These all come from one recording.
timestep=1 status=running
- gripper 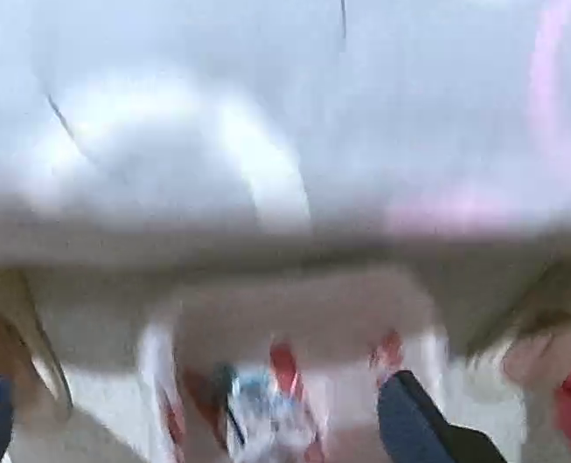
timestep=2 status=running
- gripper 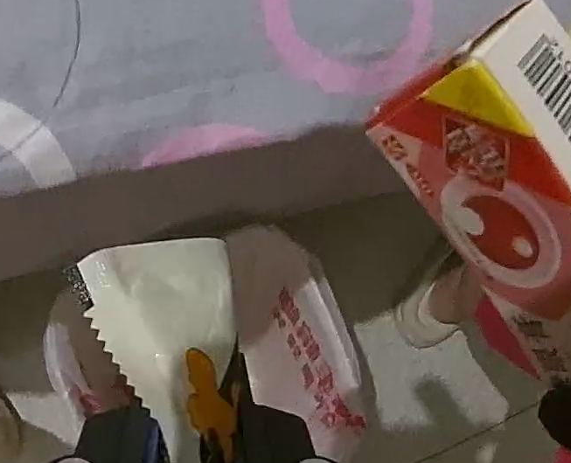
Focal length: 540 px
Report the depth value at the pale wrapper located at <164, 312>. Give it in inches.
approx. 3.7 inches
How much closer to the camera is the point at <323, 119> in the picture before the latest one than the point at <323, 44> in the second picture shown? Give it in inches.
2.6 inches
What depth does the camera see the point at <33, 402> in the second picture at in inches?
approx. 21.6 inches
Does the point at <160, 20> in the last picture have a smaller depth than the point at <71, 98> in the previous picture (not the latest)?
no
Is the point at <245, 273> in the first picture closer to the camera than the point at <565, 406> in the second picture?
no
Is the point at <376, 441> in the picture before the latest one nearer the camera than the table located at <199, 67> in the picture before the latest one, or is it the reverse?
the table located at <199, 67> in the picture before the latest one
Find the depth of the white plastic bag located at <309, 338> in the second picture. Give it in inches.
approx. 18.8 inches
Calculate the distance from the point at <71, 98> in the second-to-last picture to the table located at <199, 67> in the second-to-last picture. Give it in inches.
approx. 1.7 inches
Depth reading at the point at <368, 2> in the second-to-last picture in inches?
approx. 7.5 inches
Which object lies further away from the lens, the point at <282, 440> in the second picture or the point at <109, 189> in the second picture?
the point at <109, 189> in the second picture
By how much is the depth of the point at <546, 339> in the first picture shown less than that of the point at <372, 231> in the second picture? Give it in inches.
5.0 inches
